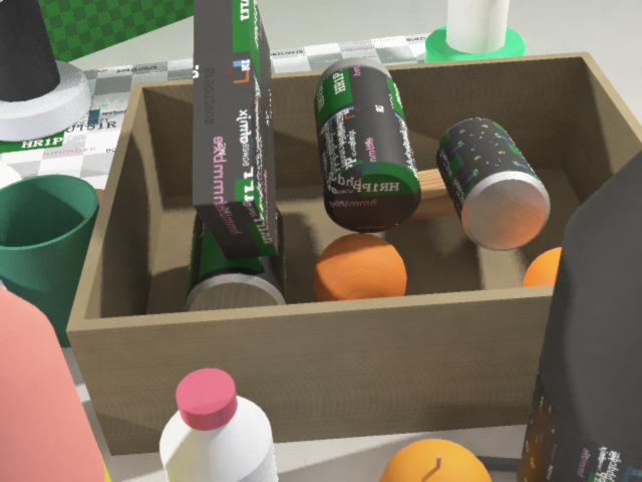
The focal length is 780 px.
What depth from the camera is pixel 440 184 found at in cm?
70.3

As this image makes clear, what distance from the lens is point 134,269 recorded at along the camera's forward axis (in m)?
0.60

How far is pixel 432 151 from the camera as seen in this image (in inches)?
28.91

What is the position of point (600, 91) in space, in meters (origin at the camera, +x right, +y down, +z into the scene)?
(0.230, -0.123, 0.644)

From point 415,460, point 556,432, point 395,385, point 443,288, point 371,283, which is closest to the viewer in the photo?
point 556,432

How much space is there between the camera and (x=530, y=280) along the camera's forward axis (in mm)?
572

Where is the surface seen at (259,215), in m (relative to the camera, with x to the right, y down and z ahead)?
(-0.039, -0.016, 0.491)

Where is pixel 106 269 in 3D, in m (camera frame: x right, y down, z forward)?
(-0.142, 0.019, 0.517)

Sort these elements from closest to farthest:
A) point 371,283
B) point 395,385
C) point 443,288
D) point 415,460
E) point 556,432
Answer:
point 556,432, point 415,460, point 395,385, point 371,283, point 443,288

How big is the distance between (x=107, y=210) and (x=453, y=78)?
0.33 metres

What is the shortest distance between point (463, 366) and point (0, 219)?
14.00 inches

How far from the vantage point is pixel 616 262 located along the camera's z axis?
0.947ft

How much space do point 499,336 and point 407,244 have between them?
0.21 m

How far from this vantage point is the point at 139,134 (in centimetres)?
65.3

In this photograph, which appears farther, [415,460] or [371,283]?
[371,283]

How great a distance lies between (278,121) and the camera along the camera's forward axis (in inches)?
27.74

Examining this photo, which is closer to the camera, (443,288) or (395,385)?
(395,385)

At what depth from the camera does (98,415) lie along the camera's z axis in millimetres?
499

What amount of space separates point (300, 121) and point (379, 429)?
30.2cm

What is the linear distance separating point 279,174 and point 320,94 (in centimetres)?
13.3

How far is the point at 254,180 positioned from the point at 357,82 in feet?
0.55

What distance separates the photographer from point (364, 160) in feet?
1.79
